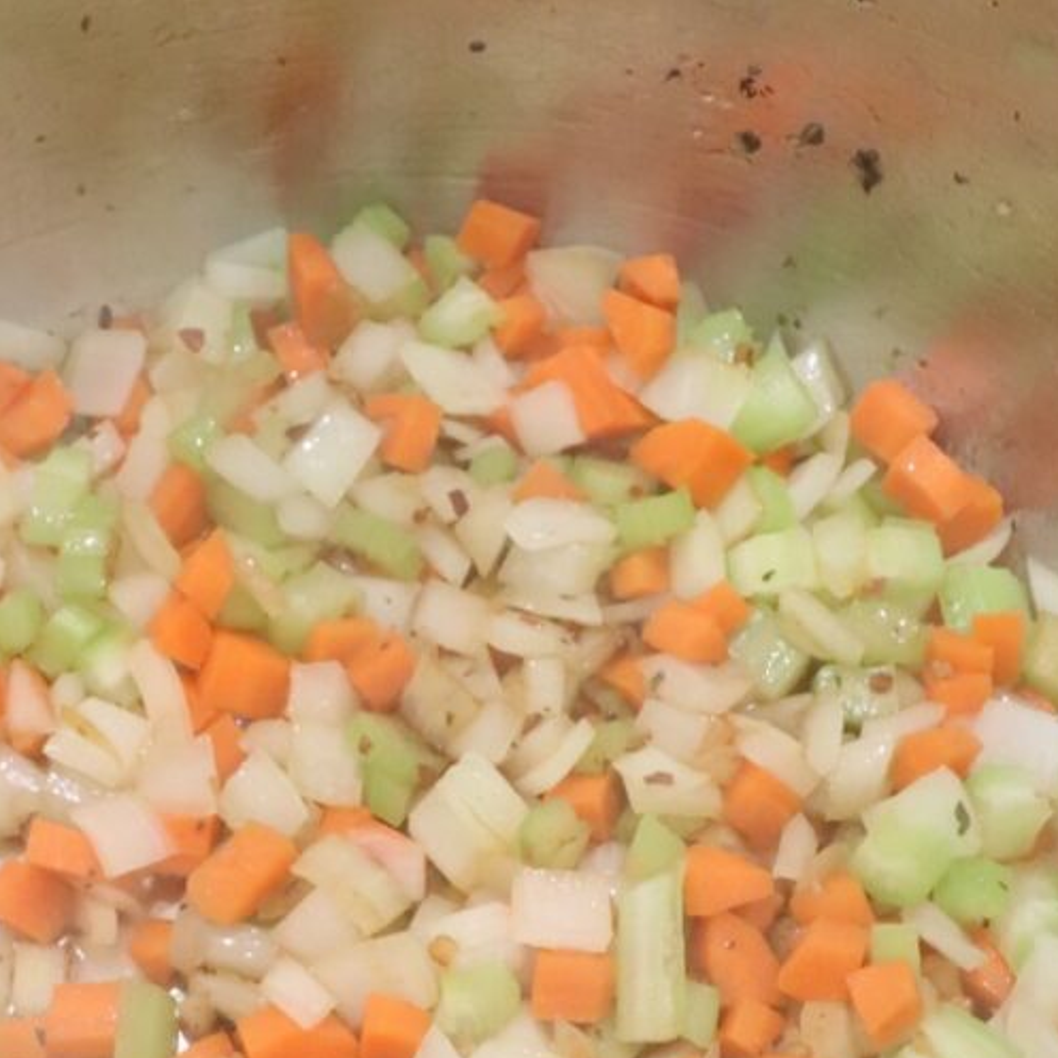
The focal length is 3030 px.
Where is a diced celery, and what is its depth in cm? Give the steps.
Location: (650, 959)
Opposite edges: (648, 1039), (654, 875)
Size in the image = √((654 - 648)² + (1039 - 875)²) = 164 px
True size ≈ 2.1 cm
Depth = focal length × true size / size in the image = 3030 × 2.1 / 164 = 38.8 cm
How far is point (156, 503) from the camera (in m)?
0.429
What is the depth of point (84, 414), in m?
0.444
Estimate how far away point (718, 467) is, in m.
0.425
